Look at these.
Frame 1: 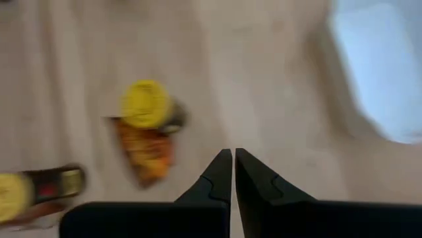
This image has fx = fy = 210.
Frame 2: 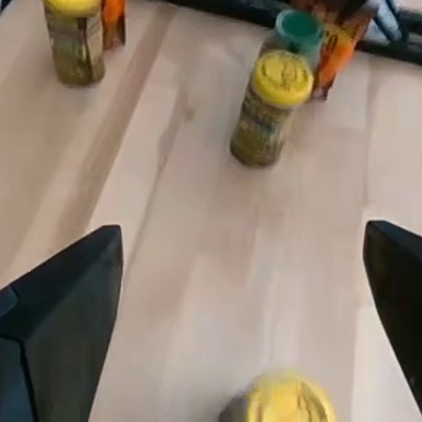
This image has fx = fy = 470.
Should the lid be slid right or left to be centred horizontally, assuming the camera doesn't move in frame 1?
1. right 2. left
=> 1
